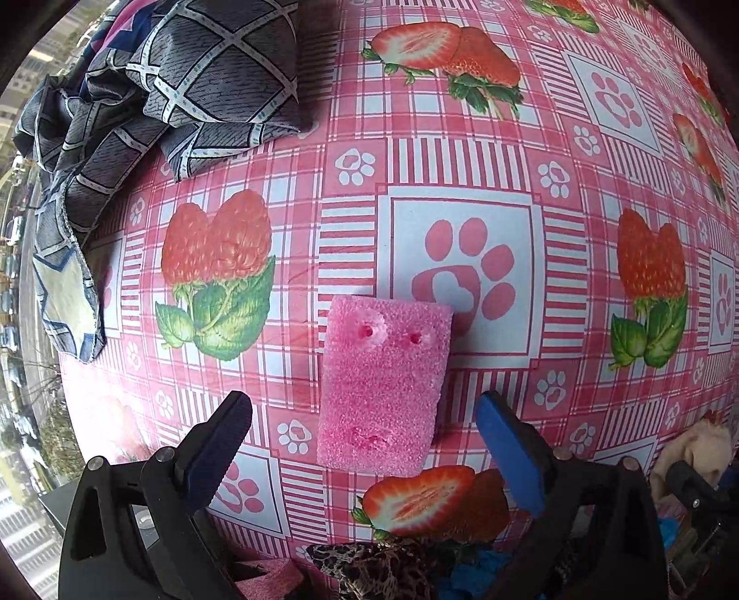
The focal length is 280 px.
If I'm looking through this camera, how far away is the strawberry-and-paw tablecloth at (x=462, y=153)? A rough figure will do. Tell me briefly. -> Somewhere near 0.10 metres.
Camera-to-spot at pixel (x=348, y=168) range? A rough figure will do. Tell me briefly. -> 0.11 metres, roughly.
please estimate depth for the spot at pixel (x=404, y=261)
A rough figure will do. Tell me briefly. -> Roughly 0.11 metres from the viewpoint.
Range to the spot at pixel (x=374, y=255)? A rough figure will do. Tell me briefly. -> About 0.11 metres.
